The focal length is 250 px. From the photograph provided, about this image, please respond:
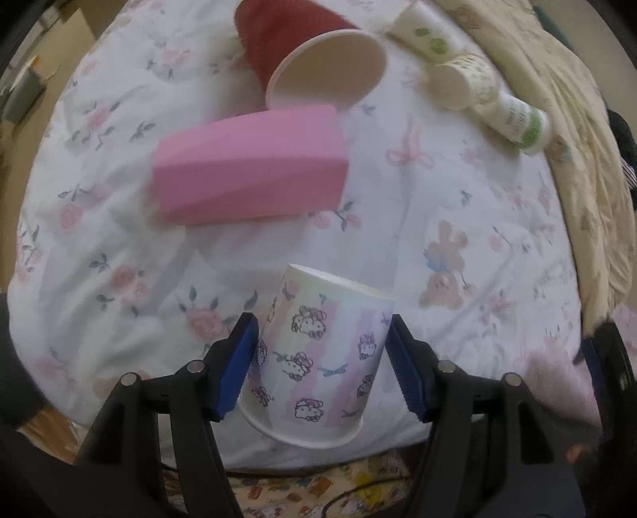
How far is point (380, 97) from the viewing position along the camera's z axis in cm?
18.6

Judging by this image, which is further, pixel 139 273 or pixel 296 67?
pixel 139 273

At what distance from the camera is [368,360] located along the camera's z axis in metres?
0.091

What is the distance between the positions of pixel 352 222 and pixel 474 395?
13.6cm

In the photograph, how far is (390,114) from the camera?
18.8 cm

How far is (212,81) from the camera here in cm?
14.3

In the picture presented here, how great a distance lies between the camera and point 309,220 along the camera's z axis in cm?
16.4

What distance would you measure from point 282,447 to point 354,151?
0.752ft

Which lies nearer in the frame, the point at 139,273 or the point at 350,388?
the point at 350,388

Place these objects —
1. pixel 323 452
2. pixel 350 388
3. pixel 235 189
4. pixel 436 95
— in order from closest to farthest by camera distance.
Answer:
pixel 350 388 → pixel 235 189 → pixel 323 452 → pixel 436 95

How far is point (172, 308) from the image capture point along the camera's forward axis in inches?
5.15

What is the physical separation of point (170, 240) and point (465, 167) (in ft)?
0.879

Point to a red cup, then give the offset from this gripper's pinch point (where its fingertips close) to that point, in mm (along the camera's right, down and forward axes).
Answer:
(307, 52), offset (-6, -138, -38)

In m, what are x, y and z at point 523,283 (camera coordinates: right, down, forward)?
(0.248, 0.033, 0.221)

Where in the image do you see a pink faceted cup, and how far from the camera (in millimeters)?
(251,167), 103 millimeters

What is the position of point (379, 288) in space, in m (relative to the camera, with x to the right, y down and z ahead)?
(0.043, 0.024, 0.173)

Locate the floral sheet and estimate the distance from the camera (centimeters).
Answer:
(458, 223), 19.8 centimeters

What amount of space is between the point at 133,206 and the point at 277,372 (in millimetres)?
136

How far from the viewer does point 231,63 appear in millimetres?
147

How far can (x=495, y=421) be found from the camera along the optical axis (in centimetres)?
5.1
